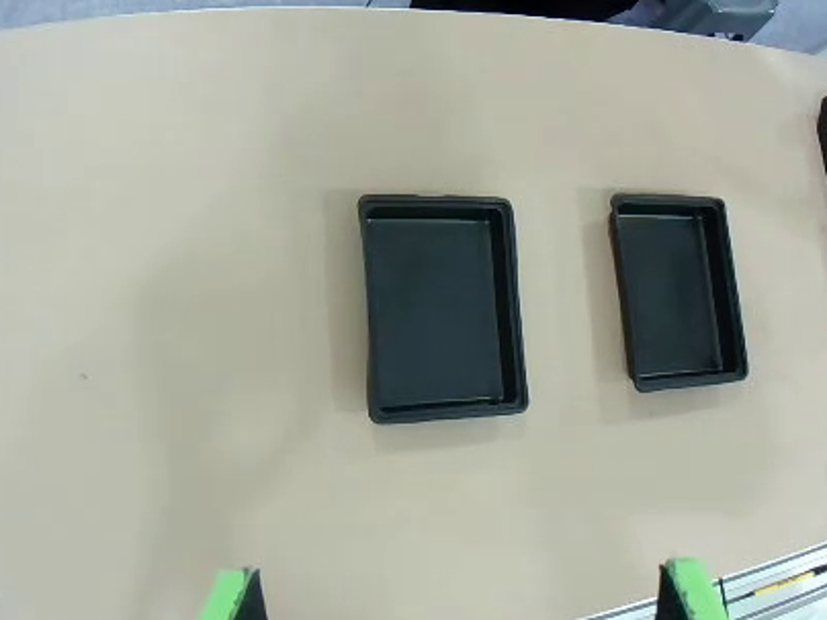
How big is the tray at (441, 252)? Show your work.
Actual size ≈ 19.1 cm
Edges: (438, 196), (448, 419)
Apparent size = √((448 - 438)² + (419 - 196)²) = 223 px
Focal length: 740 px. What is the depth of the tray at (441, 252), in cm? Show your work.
Depth = focal length × actual size / apparent size = 740 × 19.1 / 223 = 63.4 cm
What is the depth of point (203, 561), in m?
0.56
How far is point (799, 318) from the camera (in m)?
0.78
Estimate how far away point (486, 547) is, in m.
0.64
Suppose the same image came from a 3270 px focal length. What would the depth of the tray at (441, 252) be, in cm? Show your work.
Depth = focal length × actual size / apparent size = 3270 × 19.1 / 223 = 280.1 cm
